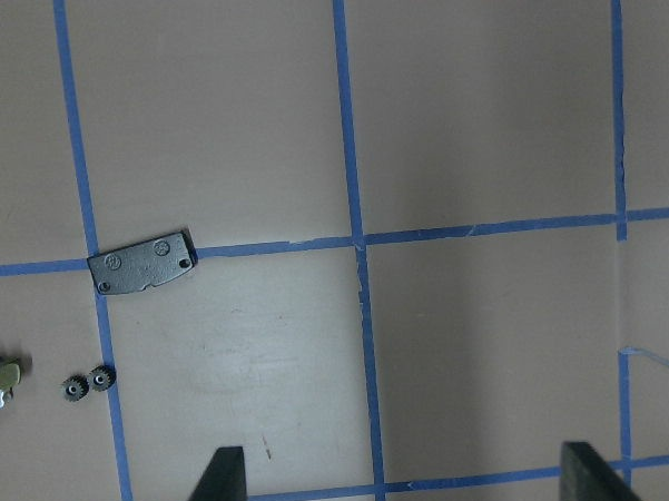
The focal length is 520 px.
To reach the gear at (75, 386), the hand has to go left.
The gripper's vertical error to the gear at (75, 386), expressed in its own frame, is 84 millimeters down.
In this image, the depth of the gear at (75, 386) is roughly 468 millimeters.
